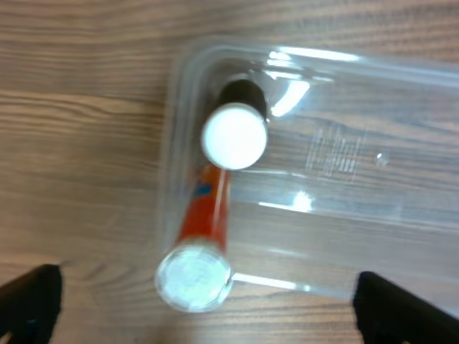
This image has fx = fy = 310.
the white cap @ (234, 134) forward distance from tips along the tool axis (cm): 7
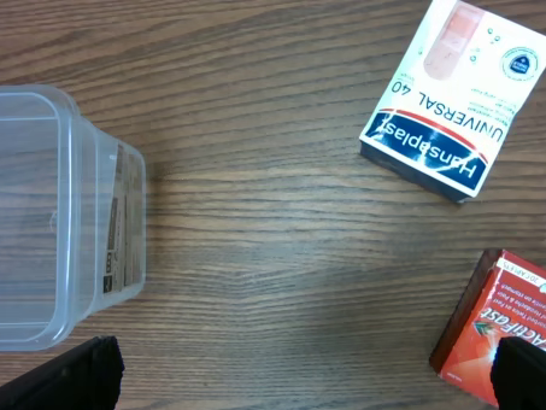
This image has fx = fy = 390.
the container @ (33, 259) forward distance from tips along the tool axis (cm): 18
